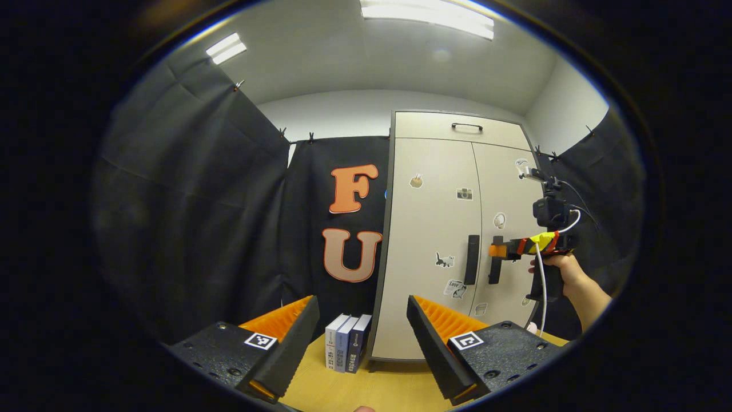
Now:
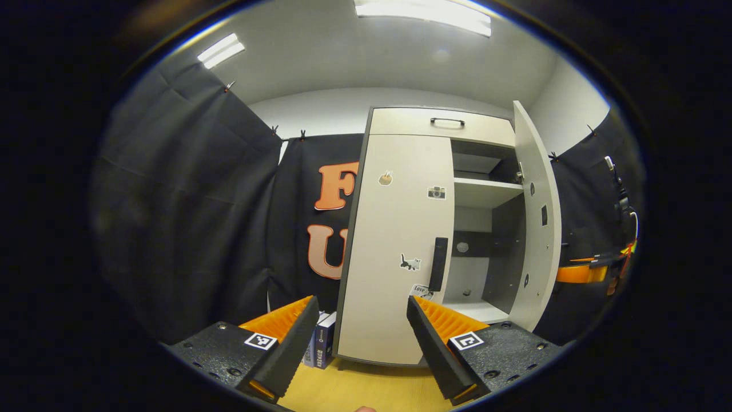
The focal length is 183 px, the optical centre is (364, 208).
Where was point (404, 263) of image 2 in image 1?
[439, 261]
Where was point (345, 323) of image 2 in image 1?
[380, 325]
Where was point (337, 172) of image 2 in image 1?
[350, 175]
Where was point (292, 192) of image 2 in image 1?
[304, 195]
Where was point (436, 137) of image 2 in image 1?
[458, 141]
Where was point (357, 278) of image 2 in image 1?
[394, 279]
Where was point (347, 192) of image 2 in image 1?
[363, 195]
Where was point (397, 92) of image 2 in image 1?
[401, 95]
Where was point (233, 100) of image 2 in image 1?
[242, 100]
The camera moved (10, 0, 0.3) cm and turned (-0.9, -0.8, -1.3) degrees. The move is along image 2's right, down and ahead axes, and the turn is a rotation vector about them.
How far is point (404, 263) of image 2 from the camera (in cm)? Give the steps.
In image 1: (439, 261)
Lens distortion: too large to triangulate
Estimated depth ≈ 43.3 cm
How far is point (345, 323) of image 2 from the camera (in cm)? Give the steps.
In image 1: (380, 325)
Lens distortion: too large to triangulate
Estimated depth ≈ 42.7 cm
